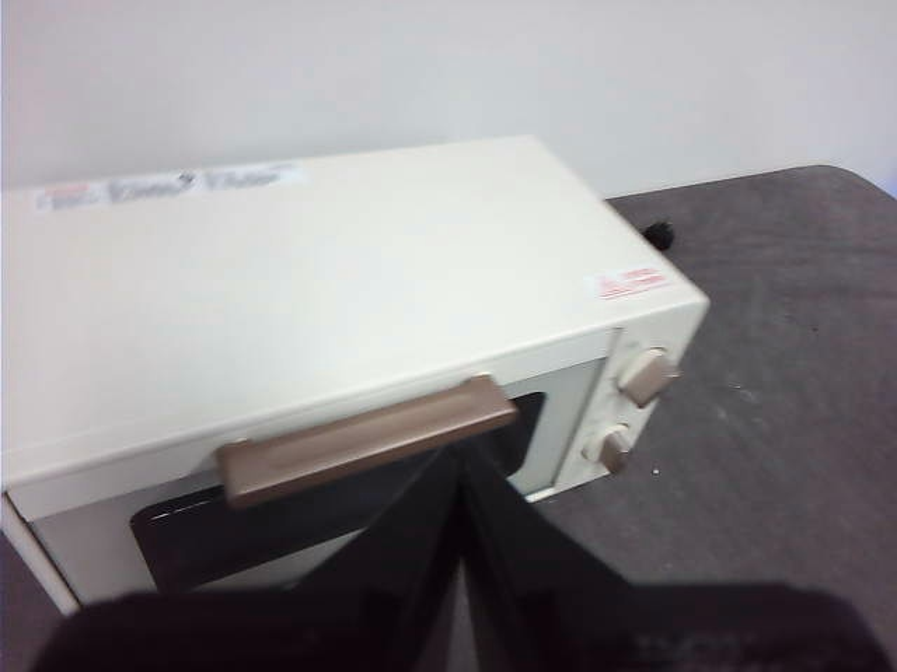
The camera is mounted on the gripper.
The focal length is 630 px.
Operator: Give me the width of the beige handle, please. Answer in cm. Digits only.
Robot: 2.6
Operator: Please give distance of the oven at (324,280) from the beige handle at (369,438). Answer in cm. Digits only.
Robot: 9.6
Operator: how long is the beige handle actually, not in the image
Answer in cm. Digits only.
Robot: 13.3
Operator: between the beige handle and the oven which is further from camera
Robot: oven
